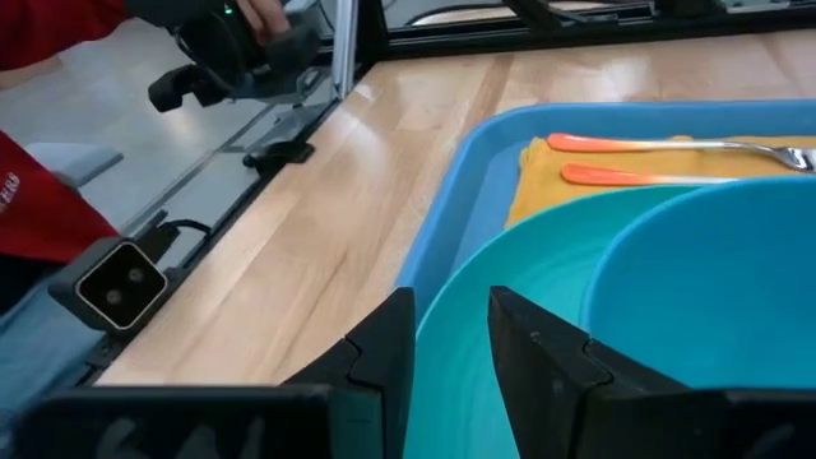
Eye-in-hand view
Query: Splitting the photo down the middle, which half would be safe to throw away if the part of the blue bowl at (x=701, y=305) is needed, right or left?
Result: left
Query: From the camera's perspective, if the gripper moves sideways to knock the fork at (x=797, y=158) aside, is the gripper side closest to the fork at (x=797, y=158) its left or right?
Result: right
